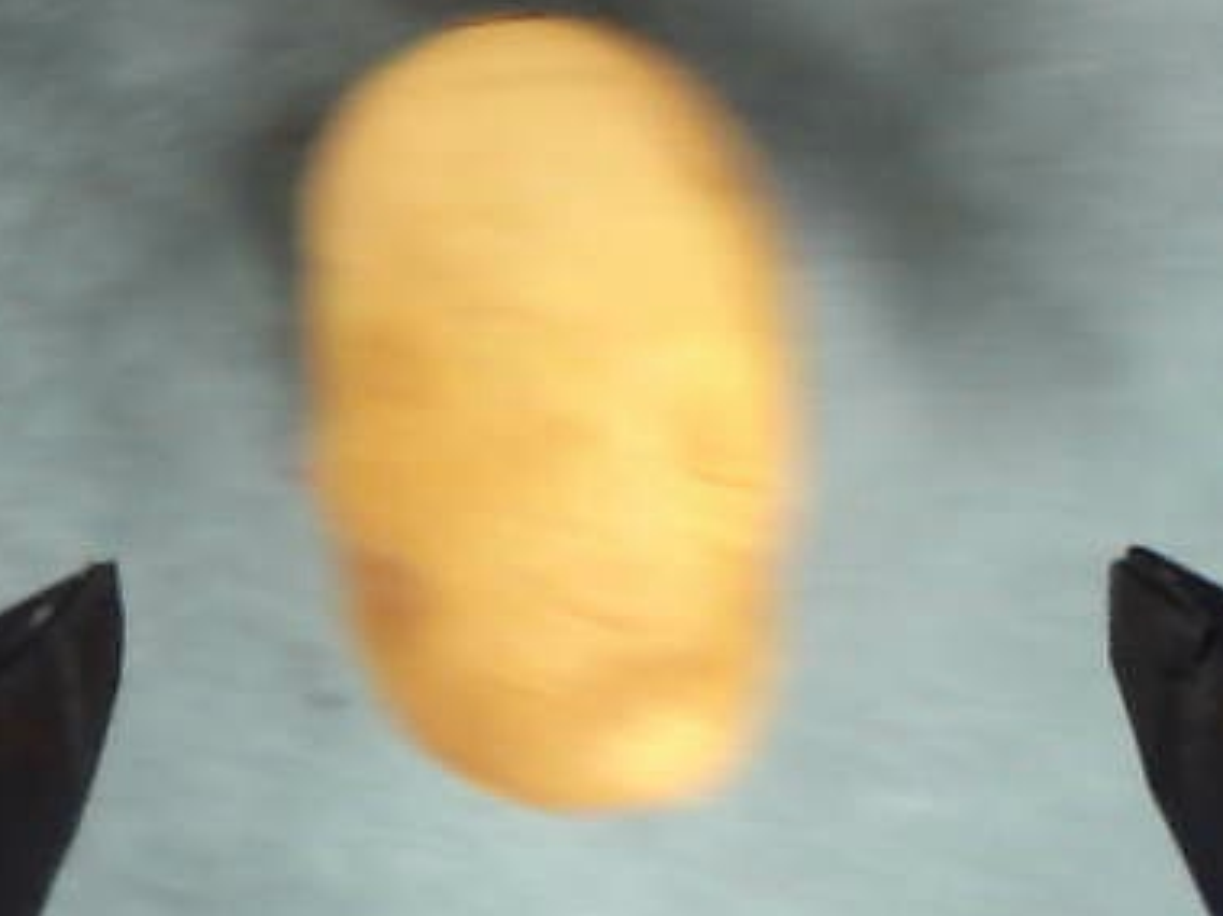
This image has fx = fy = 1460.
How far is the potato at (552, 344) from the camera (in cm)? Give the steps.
Actual size ≈ 8.7 cm
Edge pixels: (535, 18), (577, 810)
Size in pixels = √((577 − 535)² + (810 − 18)²) = 793 px
Depth = focal length × actual size ÷ size in pixels = 1460 × 8.7 ÷ 793 = 16.0 cm
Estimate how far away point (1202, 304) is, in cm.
20.5
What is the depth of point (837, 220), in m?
0.206
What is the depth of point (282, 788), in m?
0.216
